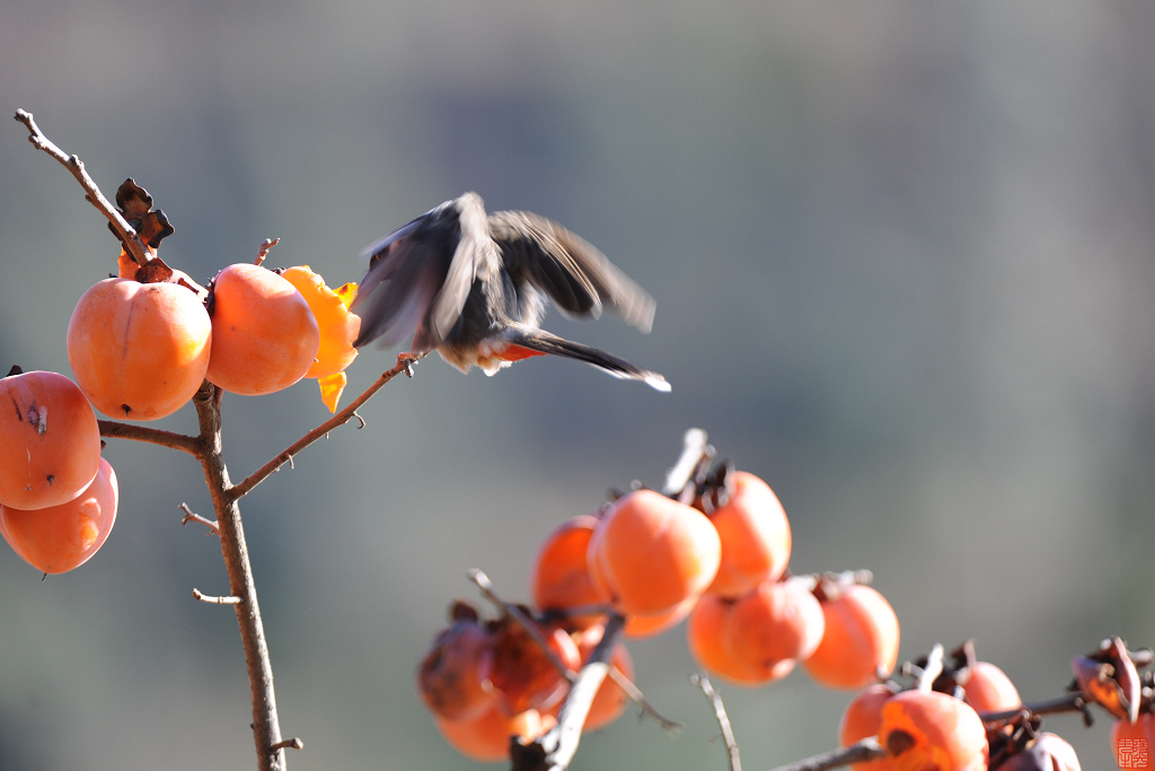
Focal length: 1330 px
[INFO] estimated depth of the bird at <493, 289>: 65.1cm.
